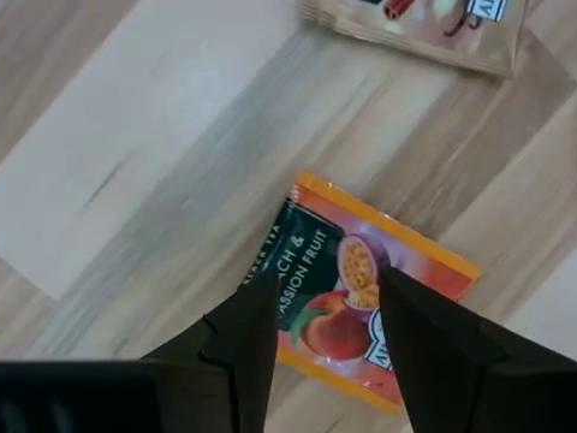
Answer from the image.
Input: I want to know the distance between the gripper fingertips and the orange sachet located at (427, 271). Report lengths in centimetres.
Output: roughly 5.1 cm
